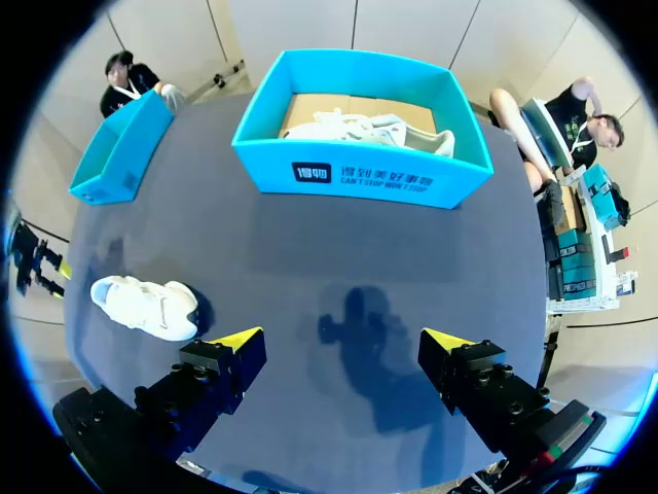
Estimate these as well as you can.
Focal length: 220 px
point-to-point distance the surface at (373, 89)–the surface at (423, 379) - 622 millimeters
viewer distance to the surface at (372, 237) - 361 millimeters
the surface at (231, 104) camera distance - 428 millimeters
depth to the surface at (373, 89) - 406 millimeters
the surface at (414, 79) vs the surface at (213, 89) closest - The surface at (414, 79)
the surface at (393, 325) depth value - 331 millimeters
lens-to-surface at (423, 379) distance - 312 millimeters
